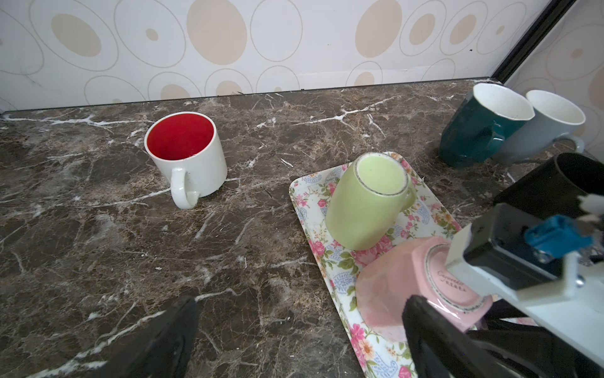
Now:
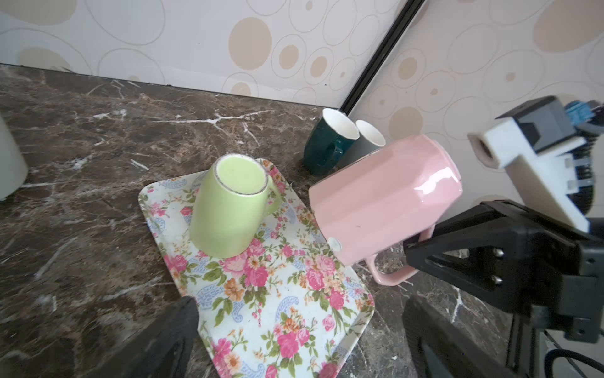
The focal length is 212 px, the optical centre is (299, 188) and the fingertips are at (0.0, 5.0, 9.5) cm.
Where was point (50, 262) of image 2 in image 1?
[241, 234]
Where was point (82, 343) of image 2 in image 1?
[261, 295]
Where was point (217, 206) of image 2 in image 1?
[355, 203]
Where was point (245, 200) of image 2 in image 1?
[384, 200]
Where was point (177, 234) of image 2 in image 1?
[316, 223]
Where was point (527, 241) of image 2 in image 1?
out of view
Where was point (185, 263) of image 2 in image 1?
[323, 249]
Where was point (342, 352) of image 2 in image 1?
out of view
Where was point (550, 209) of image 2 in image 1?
out of view
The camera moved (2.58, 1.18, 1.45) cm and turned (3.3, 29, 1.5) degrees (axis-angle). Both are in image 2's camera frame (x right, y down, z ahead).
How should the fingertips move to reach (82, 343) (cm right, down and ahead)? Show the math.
In image 1: (261, 295)
Lens distortion: small
Corrected for the turn = (261, 295) rotated by (-3.3, -29, -1.5) degrees = (126, 346)
Shift in x = 126 - 82 = 44 px
Pixels from centre = 126 - 299 = -173 px
Depth = (focal length * move right - pixels from centre * move ahead) / shift = (212 * 2.58 - (-173) * 1.45) / 44 = (546.96 - (-250.85)) / 44 = 797.81 / 44 = 18.1 cm
Right of the camera: about -18.7 cm
Down from the camera: about 12.5 cm
Offset = (right, down, depth) - fingertips = (-18.7, 12.5, 18.1) - (0.0, 5.0, 9.5) = (-18.7, 7.5, 8.6) cm
If I closed now, would that point be between the fingertips? no
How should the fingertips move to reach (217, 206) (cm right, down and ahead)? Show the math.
In image 1: (355, 203)
Lens distortion: small
Corrected for the turn = (355, 203) rotated by (-3.3, -29, -1.5) degrees = (246, 215)
Shift in x = 246 - 217 = 29 px
Pixels from centre = 246 - 299 = -53 px
Depth = (focal length * move right - pixels from centre * move ahead) / shift = (212 * 2.58 - (-53) * 1.45) / 29 = (546.96 - (-76.85)) / 29 = 623.81 / 29 = 21.5 cm
Right of the camera = (x - centre x) * depth / focal length = (217 - 299) * 21.5 / 212 = -8.3 cm
Down from the camera = (y - centre y) * depth / focal length = (206 - 188) * 21.5 / 212 = 1.8 cm
Offset = (right, down, depth) - fingertips = (-8.3, 1.8, 21.5) - (0.0, 5.0, 9.5) = (-8.3, -3.2, 12.0) cm
If I closed now, would that point be between the fingertips? no
